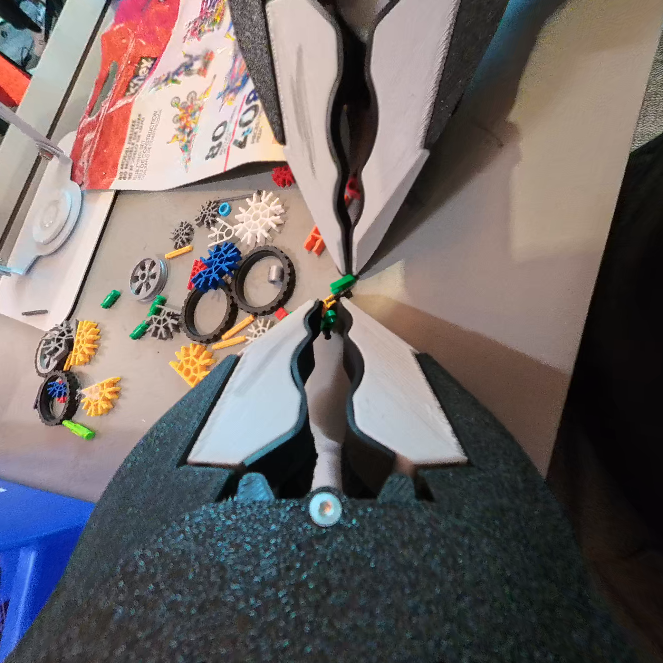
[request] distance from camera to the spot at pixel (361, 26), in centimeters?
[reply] about 10 centimetres
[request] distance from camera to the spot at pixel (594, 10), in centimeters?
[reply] about 13 centimetres
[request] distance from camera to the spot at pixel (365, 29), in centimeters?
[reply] about 10 centimetres
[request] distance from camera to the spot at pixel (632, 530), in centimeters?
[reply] about 16 centimetres
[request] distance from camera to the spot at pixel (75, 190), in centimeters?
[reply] about 29 centimetres
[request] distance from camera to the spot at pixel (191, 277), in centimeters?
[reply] about 20 centimetres
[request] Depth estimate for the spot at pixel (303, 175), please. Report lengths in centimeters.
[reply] about 12 centimetres
